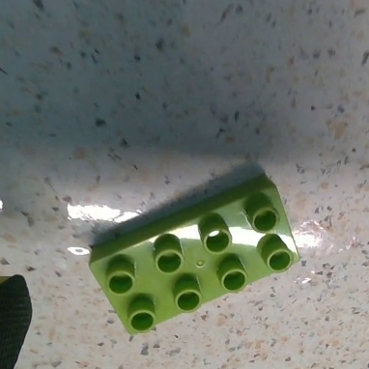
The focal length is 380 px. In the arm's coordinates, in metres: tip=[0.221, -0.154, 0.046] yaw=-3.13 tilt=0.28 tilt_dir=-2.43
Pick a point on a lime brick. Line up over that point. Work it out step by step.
Lime brick: pixel (195, 263)
Where the gripper would land: (189, 242)
Offset right in the image ≈ 0.002 m
Offset up in the image ≈ -0.008 m
Image right, in the arm's axes = (cos(yaw), sin(yaw)) = (cos(-3.13), sin(-3.13)) = (-1.000, -0.012)
Image up, in the arm's axes = (-sin(yaw), cos(yaw)) = (0.012, -1.000)
Move = offset right × image right + offset up × image up = 0.002 × (-1.000, -0.012) + (-0.008) × (0.012, -1.000) = (-0.002, 0.008) m
New position = tip + move = (0.221, -0.154) + (-0.002, 0.008) = (0.219, -0.146) m
Distance to move = √((-0.002)² + 0.008²) = 0.008 m
Already lined up (within 0.02 m)? 0.008 < 0.02, so yes
